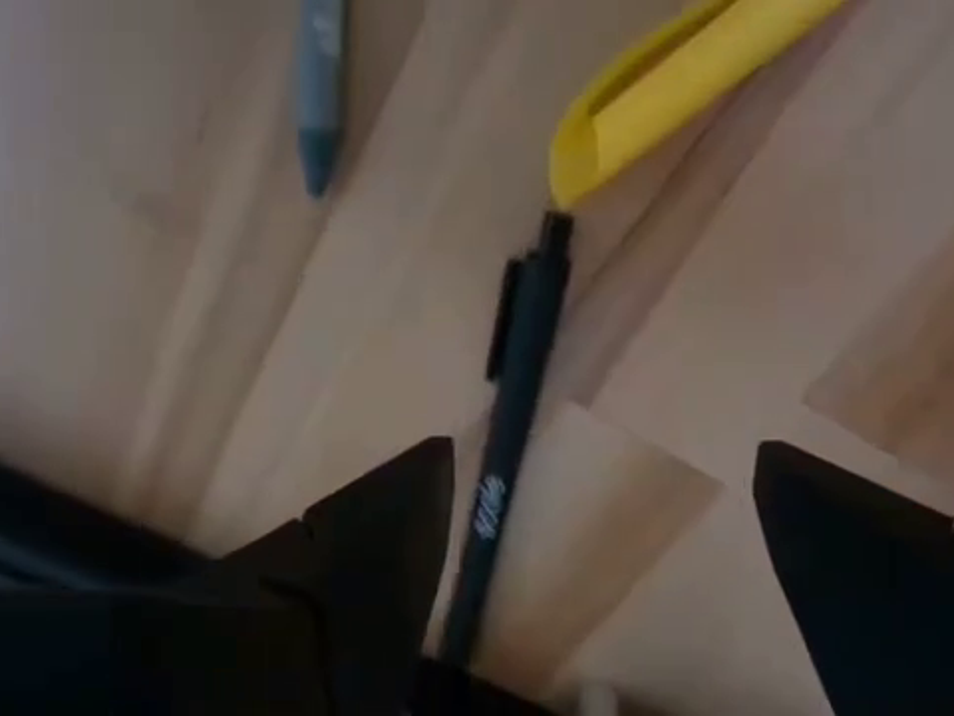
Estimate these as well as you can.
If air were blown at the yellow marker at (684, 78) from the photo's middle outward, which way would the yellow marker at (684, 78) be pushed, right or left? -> Right.
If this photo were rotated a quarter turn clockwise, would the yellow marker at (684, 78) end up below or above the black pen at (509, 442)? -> Below.
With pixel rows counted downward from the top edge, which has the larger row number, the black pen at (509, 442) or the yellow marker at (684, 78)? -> The black pen.
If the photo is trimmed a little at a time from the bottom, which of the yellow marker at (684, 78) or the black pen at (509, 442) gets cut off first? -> The black pen.
